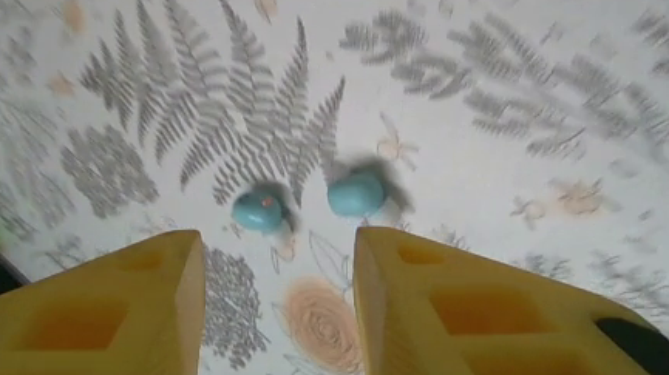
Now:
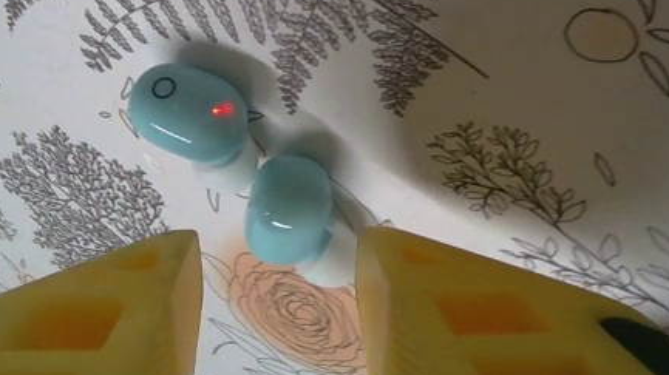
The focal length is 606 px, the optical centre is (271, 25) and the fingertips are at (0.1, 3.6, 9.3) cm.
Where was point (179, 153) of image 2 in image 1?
[253, 225]
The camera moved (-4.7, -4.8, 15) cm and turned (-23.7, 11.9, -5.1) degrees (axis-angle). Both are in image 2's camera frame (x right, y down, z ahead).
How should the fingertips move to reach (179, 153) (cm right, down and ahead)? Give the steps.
In image 1: (253, 225)
Lens distortion: small
Without the rotation = (253, 225) rotated by (23.7, -11.9, 5.1) degrees = (120, -39)
Shift in y = -39 − 153 = -192 px
Pixels from centre = -39 − 25 = -64 px
Depth = (focal length × move down − pixels from centre × move ahead) ÷ shift = (606 × (-4.8) − (-64) × 15) ÷ (-192) = (-2908.8 − (-960)) ÷ (-192) = -1948.8 ÷ (-192) = 10.2 cm
Right of the camera = (x − centre x) × depth ÷ focal length = (179 − 271) × 10.2 ÷ 606 = -1.5 cm
Down from the camera = (y − centre y) × depth ÷ focal length = (153 − 25) × 10.2 ÷ 606 = 2.2 cm
From the fingertips = (right, down, depth) − fingertips = (-1.5, 2.2, 10.2) − (0.1, 3.6, 9.3) = (-1.6, -1.4, 0.9) cm
Between the fingers? maybe
